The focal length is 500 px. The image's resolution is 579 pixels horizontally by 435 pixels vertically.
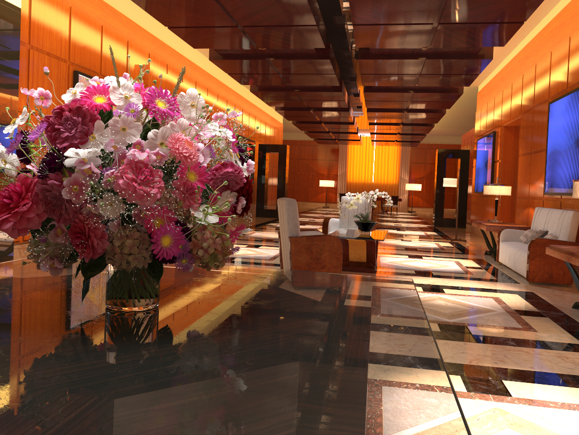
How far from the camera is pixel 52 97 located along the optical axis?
21.7ft

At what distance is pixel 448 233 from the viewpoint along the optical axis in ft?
44.6

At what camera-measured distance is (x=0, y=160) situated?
120 cm

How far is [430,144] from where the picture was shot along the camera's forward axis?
89.6ft

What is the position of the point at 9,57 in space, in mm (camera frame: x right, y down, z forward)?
(-3207, -1602, 5746)

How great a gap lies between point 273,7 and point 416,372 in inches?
230

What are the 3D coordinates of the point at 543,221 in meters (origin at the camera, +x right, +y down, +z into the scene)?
(3.62, 0.35, 7.15)

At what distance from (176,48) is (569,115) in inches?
295

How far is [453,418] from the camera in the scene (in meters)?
0.77

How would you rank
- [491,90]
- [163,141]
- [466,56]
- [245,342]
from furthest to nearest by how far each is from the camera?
[491,90], [466,56], [163,141], [245,342]

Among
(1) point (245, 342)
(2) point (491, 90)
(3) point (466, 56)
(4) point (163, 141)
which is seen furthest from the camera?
(2) point (491, 90)

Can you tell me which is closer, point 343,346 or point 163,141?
point 343,346

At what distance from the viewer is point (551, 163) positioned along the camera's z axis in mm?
7629

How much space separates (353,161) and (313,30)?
69.4 feet

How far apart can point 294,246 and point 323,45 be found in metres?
3.87

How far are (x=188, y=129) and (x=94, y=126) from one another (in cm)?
22

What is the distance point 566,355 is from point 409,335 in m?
2.90

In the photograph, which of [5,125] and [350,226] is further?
[350,226]

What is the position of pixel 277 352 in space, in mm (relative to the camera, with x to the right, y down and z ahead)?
(-24, 323, 1045)

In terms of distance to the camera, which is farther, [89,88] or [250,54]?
[250,54]

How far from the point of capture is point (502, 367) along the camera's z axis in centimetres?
318

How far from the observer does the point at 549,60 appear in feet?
26.6

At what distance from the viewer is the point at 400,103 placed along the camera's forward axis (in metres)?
12.6
